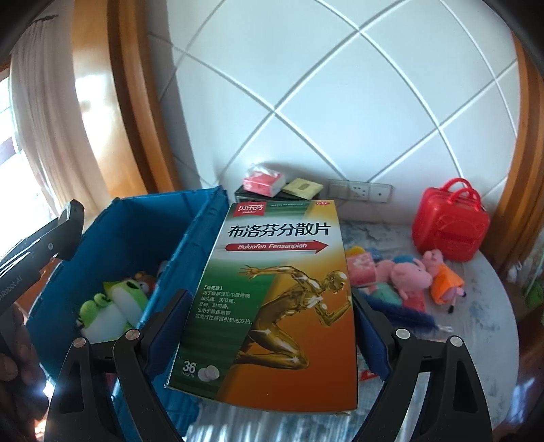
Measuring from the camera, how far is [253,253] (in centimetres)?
12.5

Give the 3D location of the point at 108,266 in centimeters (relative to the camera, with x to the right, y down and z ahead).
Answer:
(-49.6, 10.7, 50.3)

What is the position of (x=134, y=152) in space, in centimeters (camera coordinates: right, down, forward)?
(-53.6, -31.8, 66.5)

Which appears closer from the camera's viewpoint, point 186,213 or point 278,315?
point 278,315

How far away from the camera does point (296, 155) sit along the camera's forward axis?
0.72 metres

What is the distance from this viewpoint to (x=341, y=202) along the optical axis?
789 millimetres

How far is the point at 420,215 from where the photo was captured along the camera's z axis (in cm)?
59.4

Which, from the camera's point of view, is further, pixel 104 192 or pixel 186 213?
pixel 104 192

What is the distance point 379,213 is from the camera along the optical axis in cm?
77.2

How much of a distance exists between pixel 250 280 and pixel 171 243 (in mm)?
621

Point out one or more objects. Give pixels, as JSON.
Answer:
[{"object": "pale curtain", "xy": [44, 112]}]

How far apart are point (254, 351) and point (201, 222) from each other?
352 mm

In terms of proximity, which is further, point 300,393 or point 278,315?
point 278,315

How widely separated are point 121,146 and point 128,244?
41.2 cm

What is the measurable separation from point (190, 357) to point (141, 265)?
0.71m

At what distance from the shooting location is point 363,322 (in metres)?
0.08

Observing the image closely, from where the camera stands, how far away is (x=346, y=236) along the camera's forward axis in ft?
2.50

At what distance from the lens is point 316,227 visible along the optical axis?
0.13 meters
